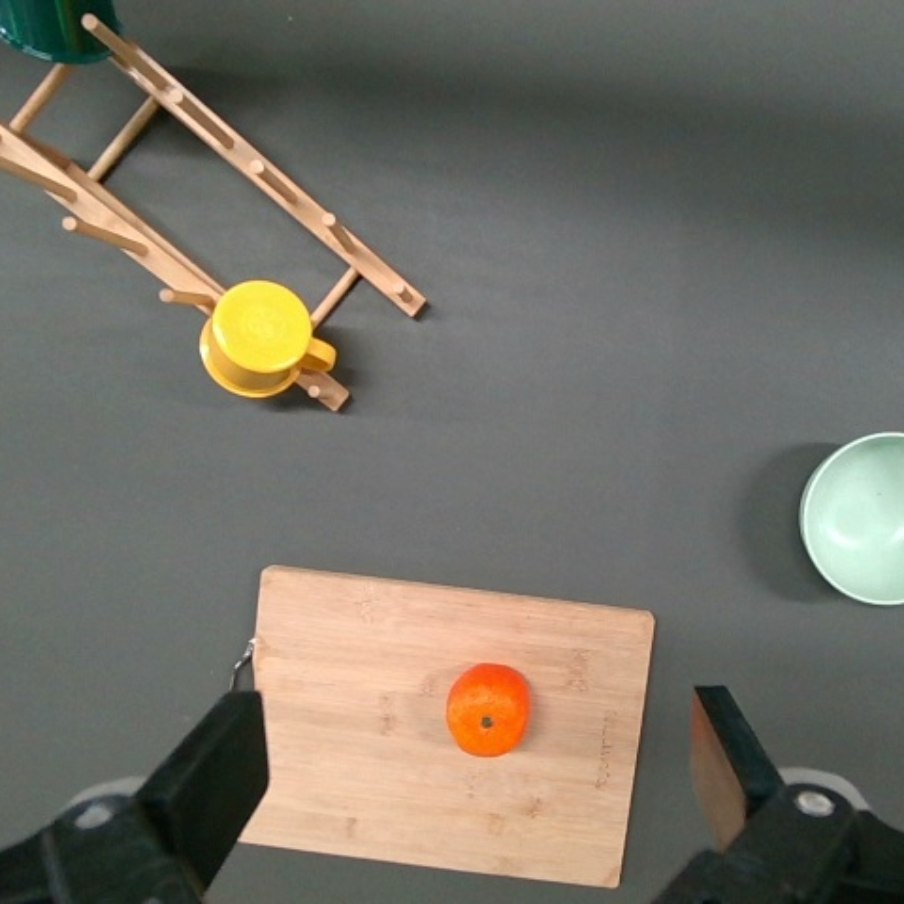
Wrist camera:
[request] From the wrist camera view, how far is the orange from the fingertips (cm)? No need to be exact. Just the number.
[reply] 42
